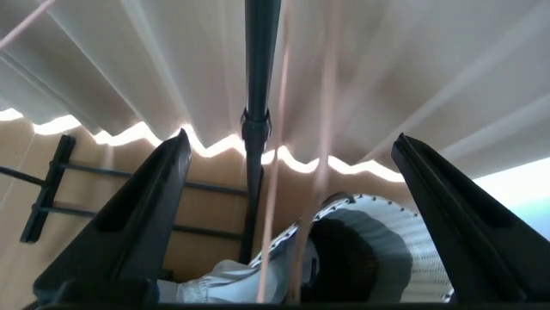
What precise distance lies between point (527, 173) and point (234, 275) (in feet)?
2.801

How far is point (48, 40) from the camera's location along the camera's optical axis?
1.986 feet

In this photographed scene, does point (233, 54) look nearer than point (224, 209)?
Yes

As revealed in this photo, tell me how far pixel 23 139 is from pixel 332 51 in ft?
3.867

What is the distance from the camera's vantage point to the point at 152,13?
1.675 ft

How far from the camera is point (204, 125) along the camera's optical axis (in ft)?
3.179

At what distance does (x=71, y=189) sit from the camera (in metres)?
1.026

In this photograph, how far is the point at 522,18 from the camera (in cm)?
46.9

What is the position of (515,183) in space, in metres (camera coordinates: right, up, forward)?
(0.718, -0.086, 0.824)

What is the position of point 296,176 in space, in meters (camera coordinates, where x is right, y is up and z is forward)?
(0.096, -0.085, 1.138)

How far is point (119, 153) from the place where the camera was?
3.542ft

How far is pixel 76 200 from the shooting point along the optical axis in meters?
1.018

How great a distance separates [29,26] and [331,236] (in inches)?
39.45

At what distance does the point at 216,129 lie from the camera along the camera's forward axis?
1046 mm

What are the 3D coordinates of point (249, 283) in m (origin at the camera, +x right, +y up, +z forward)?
(-0.048, -0.263, 0.572)

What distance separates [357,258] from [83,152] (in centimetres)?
108.9

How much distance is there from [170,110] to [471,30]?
826 mm

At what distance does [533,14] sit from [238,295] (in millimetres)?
722

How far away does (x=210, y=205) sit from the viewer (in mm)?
1058

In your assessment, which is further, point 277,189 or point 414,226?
point 277,189

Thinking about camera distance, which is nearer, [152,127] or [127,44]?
[127,44]
